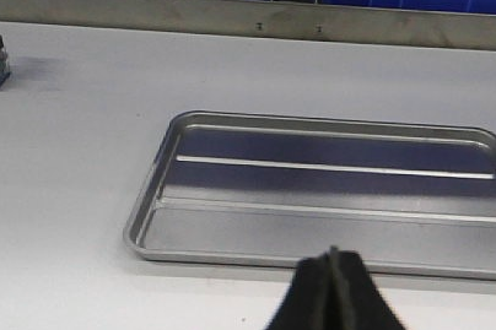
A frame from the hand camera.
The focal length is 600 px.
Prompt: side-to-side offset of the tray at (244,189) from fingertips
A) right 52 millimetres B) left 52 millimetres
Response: B

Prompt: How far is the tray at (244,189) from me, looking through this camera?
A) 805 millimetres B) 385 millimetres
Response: B

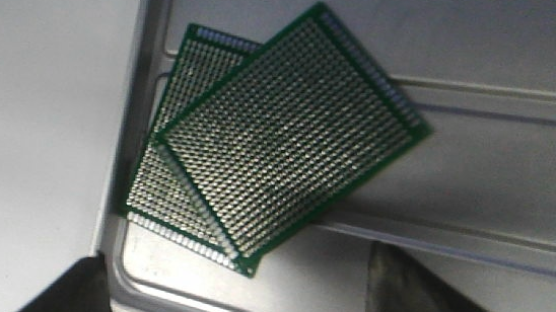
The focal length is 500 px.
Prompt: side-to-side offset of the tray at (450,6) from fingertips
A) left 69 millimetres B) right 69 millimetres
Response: B

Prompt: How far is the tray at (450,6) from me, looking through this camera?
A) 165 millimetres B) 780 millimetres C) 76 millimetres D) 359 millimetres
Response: A

